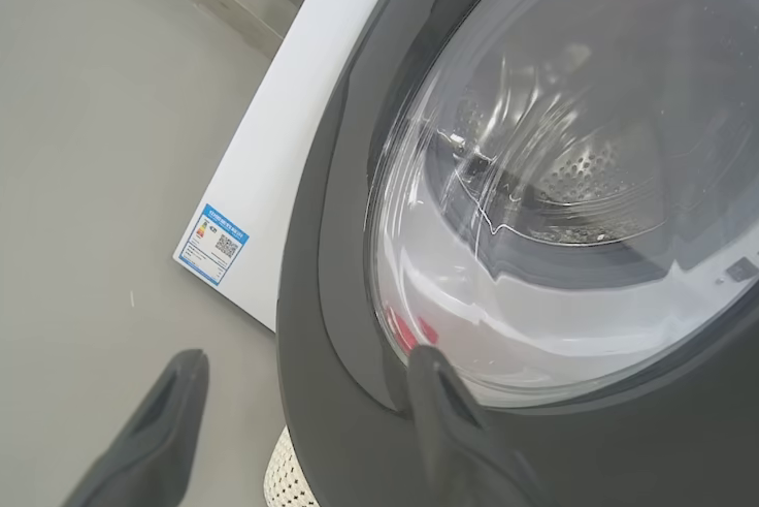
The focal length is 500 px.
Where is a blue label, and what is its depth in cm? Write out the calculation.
Location: (213, 246)
Endpoints: (189, 232), (235, 259)
Span in the image = sqrt((235 - 189)**2 + (259 - 232)**2) = 53 px
Physical span ~ 7.6 cm
Distance from the camera = focal length * physical span / span in the image = 500 * 7.6 / 53 = 71.7 cm
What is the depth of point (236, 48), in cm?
130.8
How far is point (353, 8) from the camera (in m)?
0.464
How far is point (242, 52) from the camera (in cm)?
130.5
